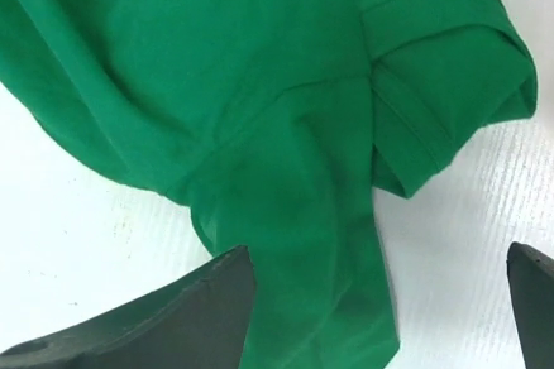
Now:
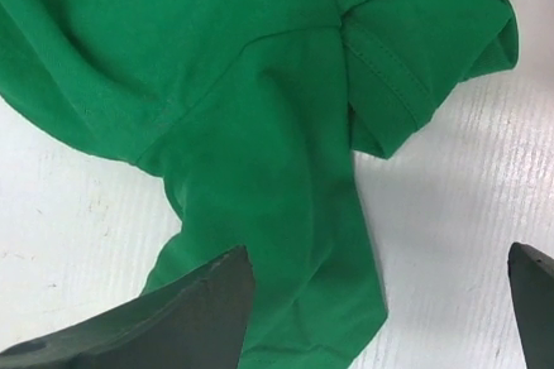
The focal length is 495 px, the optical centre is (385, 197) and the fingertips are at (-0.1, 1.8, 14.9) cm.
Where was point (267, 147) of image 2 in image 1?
[297, 187]
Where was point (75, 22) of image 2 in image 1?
[115, 60]
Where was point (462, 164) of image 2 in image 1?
[477, 206]
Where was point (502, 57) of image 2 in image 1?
[522, 107]
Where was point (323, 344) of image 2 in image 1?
out of view
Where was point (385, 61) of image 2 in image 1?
[410, 106]
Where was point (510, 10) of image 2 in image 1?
[531, 64]
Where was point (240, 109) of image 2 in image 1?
[272, 149]
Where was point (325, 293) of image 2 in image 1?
[342, 325]
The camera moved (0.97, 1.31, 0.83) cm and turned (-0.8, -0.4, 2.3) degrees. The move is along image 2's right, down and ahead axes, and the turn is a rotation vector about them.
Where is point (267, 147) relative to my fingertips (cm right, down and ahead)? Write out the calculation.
In image 1: (297, 187)
Lens distortion: small
Corrected for the turn = (297, 187) rotated by (0.8, 0.4, -2.3) degrees = (300, 184)
Parallax in y = 184 - 147 = 37 px
Pixels from centre = 184 - 197 = -13 px
Depth = (focal length * move down - pixels from centre * move ahead) / parallax = (495 * 1.31 - (-13) * 0.83) / 37 = (648.45 - (-10.79)) / 37 = 659.24 / 37 = 17.8 cm
Right of the camera = (x - centre x) * depth / focal length = (267 - 385) * 17.8 / 495 = -4.2 cm
Down from the camera = (y - centre y) * depth / focal length = (147 - 197) * 17.8 / 495 = -1.8 cm
From the fingertips = (right, down, depth) - fingertips = (-4.2, -1.8, 17.8) - (-0.1, 1.8, 14.9) = (-4.1, -3.6, 2.9) cm
If I closed now, would that point be between the fingertips? no
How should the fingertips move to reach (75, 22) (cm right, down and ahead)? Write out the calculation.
In image 1: (115, 60)
Lens distortion: small
Corrected for the turn = (115, 60) rotated by (0.8, 0.4, -2.3) degrees = (113, 64)
Parallax in y = 64 - 22 = 42 px
Pixels from centre = 64 - 197 = -133 px
Depth = (focal length * move down - pixels from centre * move ahead) / parallax = (495 * 1.31 - (-133) * 0.83) / 42 = (648.45 - (-110.39)) / 42 = 758.84 / 42 = 18.1 cm
Right of the camera ~ -11.5 cm
Down from the camera ~ -6.5 cm
From the fingertips = (right, down, depth) - fingertips = (-11.5, -6.5, 18.1) - (-0.1, 1.8, 14.9) = (-11.4, -8.3, 3.2) cm
If I closed now, would that point be between the fingertips? no
